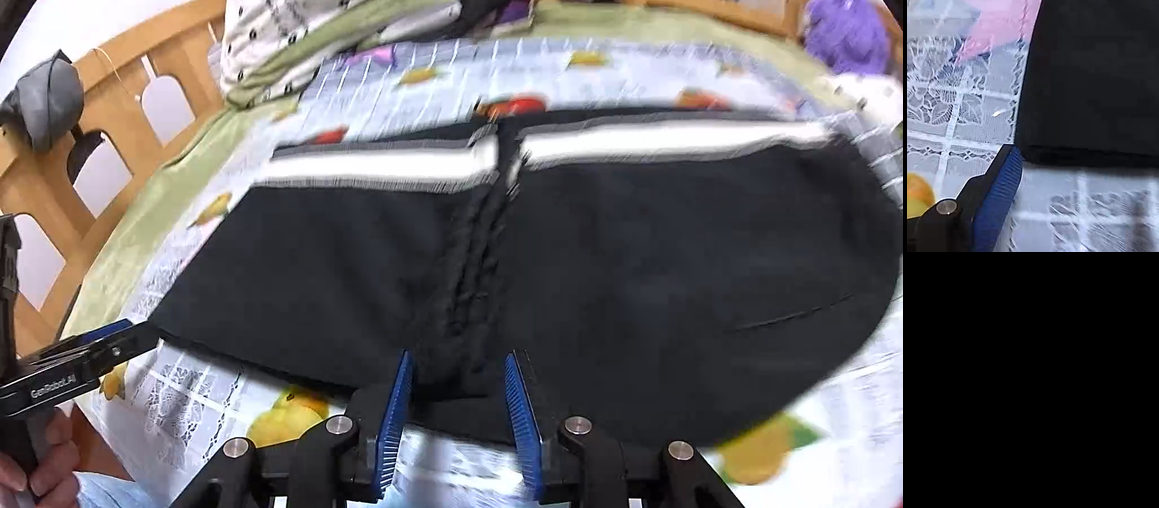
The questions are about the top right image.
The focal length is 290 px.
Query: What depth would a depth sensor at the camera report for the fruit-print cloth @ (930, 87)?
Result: 200 mm
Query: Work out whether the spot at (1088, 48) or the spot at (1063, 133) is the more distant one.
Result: the spot at (1088, 48)
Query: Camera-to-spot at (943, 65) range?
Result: 210 mm
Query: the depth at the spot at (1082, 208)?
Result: 159 mm
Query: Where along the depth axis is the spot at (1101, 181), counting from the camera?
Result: 166 mm
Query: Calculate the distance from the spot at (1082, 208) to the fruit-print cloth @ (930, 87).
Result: 132 mm
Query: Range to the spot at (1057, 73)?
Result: 182 mm
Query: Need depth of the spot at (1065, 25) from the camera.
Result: 207 mm
